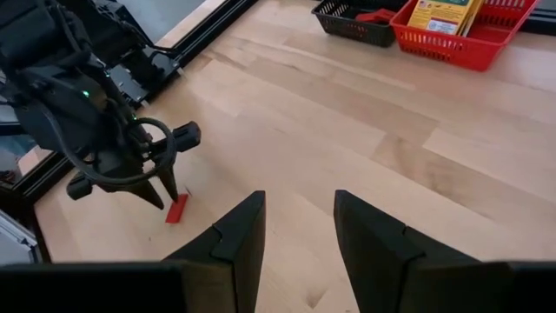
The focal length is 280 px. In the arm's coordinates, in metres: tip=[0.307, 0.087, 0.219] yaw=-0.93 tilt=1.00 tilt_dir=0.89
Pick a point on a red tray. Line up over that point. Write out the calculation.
Red tray: pixel (472, 51)
Spot straight below the gripper: (367, 292)
Gap right in the image ~ 0.187 m
Gap up in the image ~ 0.279 m
Image right, in the arm's axes = (cos(yaw), sin(yaw)) = (cos(-0.93), sin(-0.93)) = (0.598, -0.802)
Image up, in the arm's axes = (-sin(yaw), cos(yaw)) = (0.802, 0.598)
Move = gap right * image right + gap up * image up = 0.187 * (0.598, -0.802) + 0.279 * (0.802, 0.598) = (0.336, 0.017) m
New position = tip + move = (0.307, 0.087) + (0.336, 0.017) = (0.643, 0.104) m
Distance to move = sqrt(0.336**2 + 0.017**2) = 0.336 m
Lined up already (within 0.02 m)? 0.336 >= 0.02, so no
